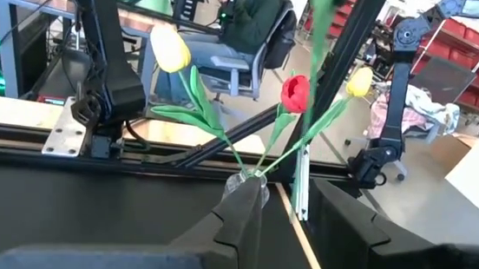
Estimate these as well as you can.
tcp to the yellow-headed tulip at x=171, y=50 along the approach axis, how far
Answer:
19.5 cm forward.
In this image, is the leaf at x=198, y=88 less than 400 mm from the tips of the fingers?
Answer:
yes
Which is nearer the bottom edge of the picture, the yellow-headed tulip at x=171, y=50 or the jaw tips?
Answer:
The jaw tips are nearer the bottom of the picture than the yellow-headed tulip at x=171, y=50.
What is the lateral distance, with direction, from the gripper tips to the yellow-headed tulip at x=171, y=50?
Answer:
For the yellow-headed tulip at x=171, y=50: 10.2 cm to the left.
